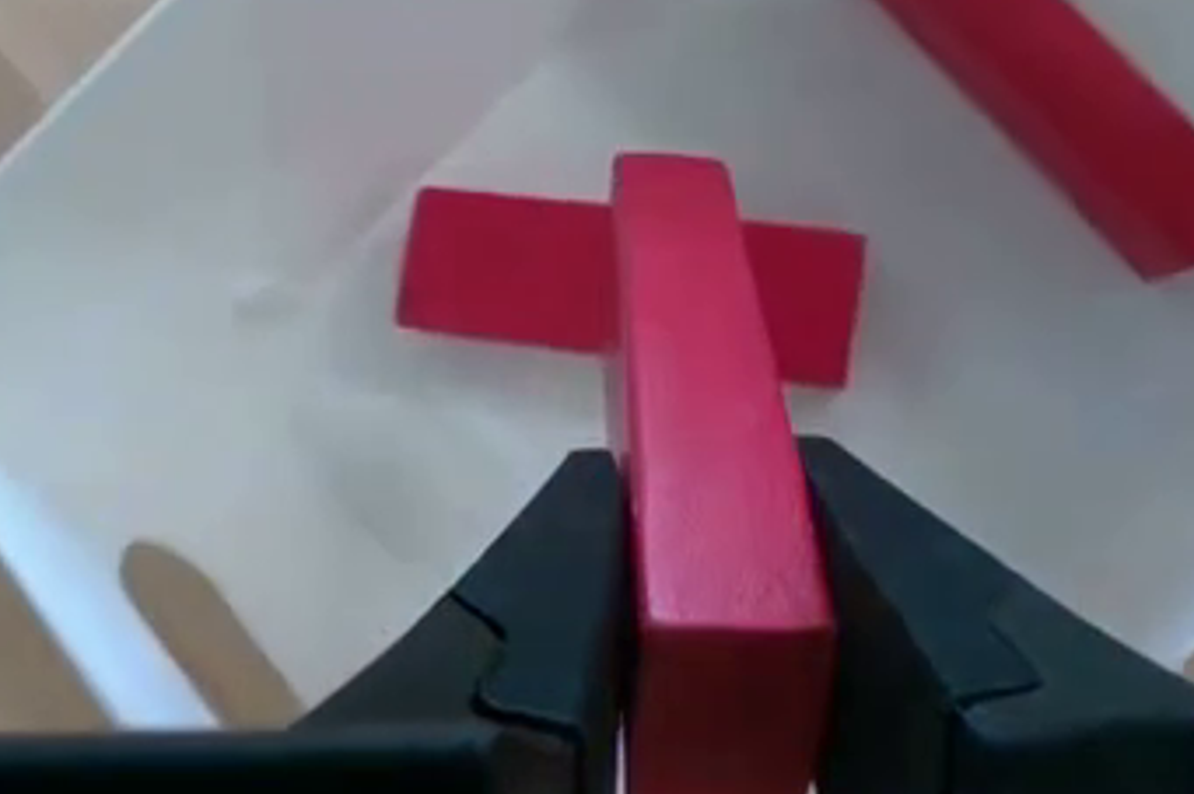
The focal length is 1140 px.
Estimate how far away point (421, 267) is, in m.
0.19
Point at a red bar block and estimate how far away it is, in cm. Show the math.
Pixel: (1164, 194)
Edges: (991, 116), (1088, 20)
Apparent size = sqrt((1088 - 991)^2 + (116 - 20)^2) = 136 px
Physical size ≈ 2.0 cm
Depth = focal length * physical size / apparent size = 1140 * 2.0 / 136 = 16.8 cm
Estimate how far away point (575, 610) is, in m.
0.07
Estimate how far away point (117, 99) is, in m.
0.14
